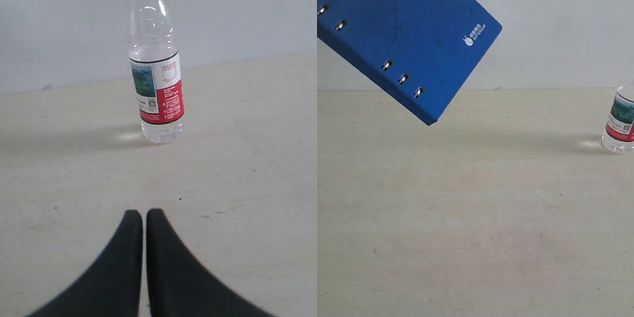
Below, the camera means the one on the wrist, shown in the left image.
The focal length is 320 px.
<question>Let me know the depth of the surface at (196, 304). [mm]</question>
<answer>64 mm</answer>
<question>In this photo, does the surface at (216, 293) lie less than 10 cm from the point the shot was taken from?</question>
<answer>yes</answer>
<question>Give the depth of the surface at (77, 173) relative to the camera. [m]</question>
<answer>0.434 m</answer>
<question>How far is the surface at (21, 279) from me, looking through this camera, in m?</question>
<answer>0.316 m</answer>
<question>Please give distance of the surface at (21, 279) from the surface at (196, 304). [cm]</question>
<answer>30.1 cm</answer>
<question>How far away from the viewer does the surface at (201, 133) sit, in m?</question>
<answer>0.475 m</answer>
